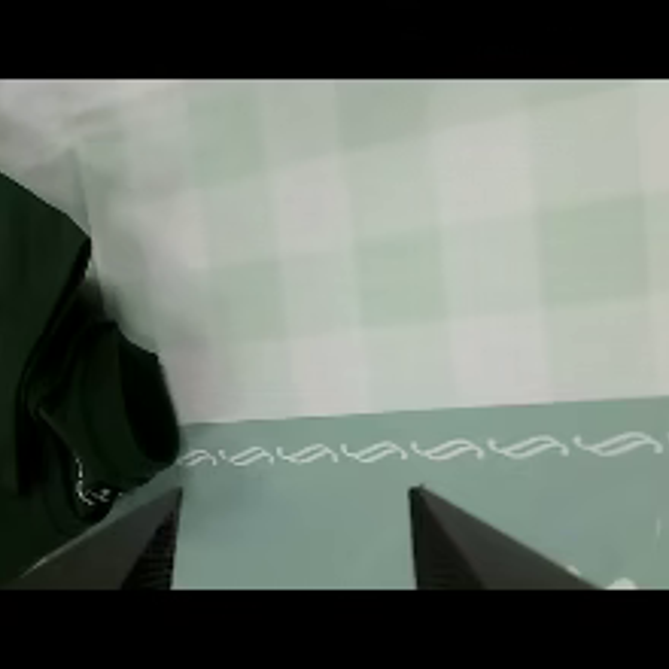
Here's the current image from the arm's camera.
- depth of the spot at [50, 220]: 35.0 centimetres
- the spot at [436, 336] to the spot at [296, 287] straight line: 7.4 centimetres
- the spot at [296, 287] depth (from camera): 35.2 centimetres
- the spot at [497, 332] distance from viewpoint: 31.9 centimetres
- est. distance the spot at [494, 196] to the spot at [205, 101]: 15.3 centimetres
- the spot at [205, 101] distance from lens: 35.7 centimetres
